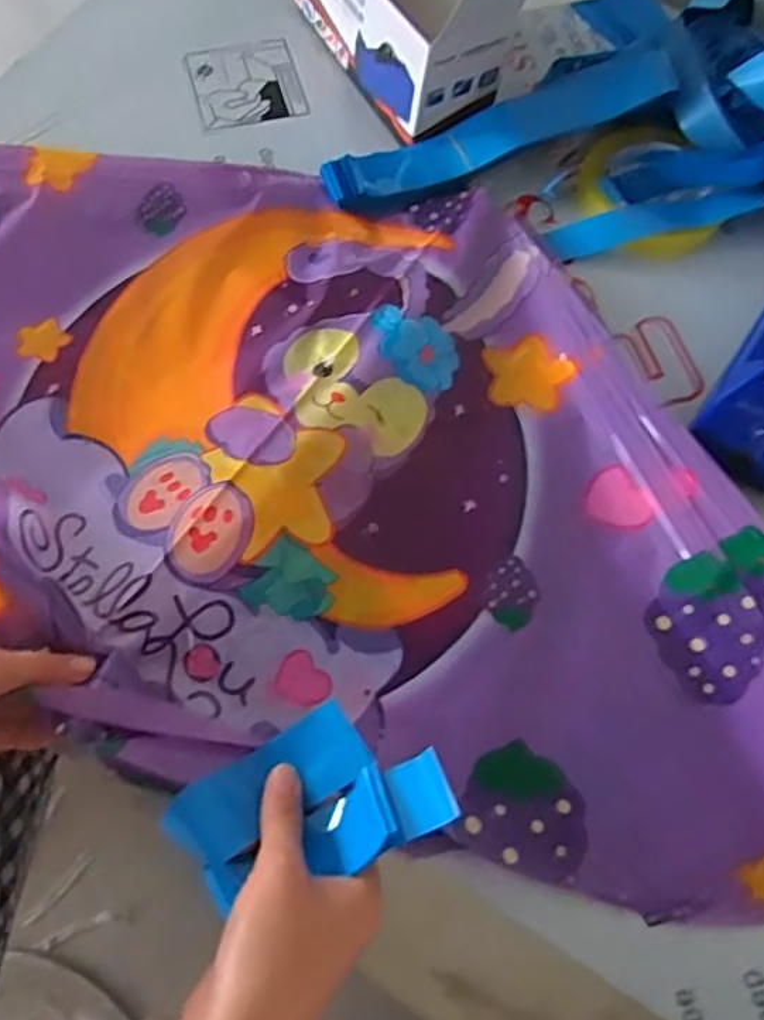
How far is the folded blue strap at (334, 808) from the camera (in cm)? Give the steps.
Edges: (203, 878), (436, 753)
True size ≈ 12.8 cm
Size in the image = √((436 − 203)² + (878 − 753)²) = 264 px
Focal length ≈ 790 px
Depth = focal length × true size ÷ size in the image = 790 × 12.8 ÷ 264 = 38.3 cm
